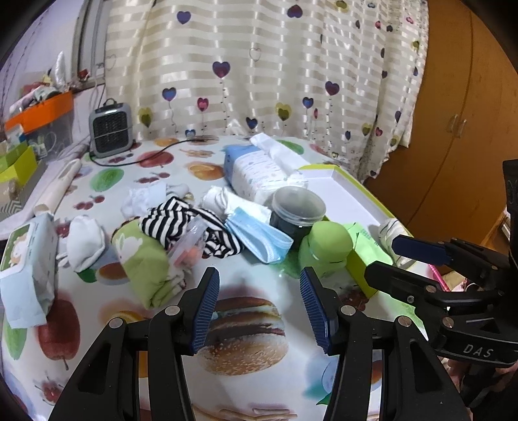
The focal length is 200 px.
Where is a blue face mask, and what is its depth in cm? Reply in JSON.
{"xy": [268, 243], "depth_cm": 20.8}
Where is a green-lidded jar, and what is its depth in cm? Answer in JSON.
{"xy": [326, 247], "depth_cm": 19.5}
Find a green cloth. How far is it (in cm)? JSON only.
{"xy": [155, 282], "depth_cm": 16.2}
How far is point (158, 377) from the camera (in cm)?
4.1
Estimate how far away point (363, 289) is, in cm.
22.3
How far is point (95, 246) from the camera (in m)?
0.183
